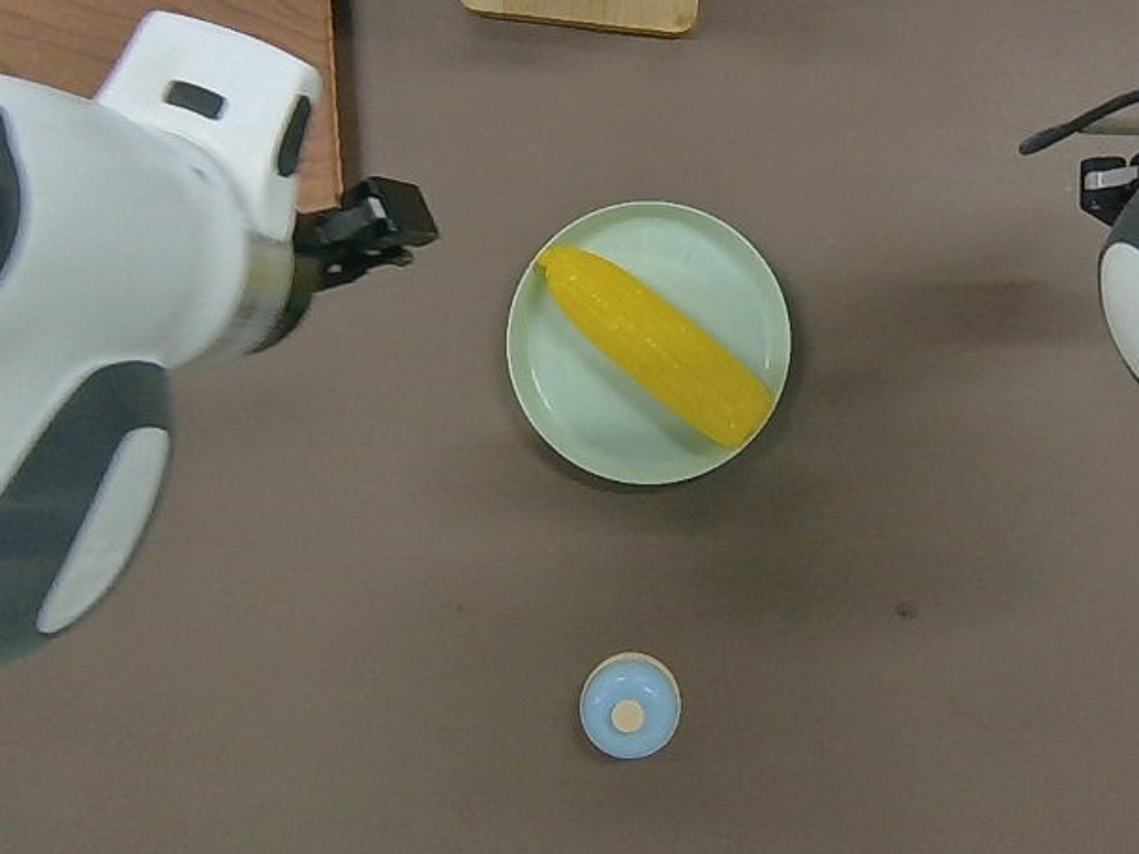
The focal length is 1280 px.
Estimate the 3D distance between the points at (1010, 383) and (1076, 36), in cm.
24.4
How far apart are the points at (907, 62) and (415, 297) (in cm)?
36.9
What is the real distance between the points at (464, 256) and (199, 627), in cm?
29.7
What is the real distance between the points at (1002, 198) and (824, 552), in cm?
26.6
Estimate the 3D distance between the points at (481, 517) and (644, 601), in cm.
12.1
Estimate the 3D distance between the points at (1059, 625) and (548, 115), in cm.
47.9
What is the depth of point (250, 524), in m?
0.841
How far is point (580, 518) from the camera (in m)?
0.842
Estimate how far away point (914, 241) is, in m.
0.854
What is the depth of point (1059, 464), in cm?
84.4
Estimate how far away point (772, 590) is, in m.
0.839
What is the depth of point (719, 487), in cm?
84.2
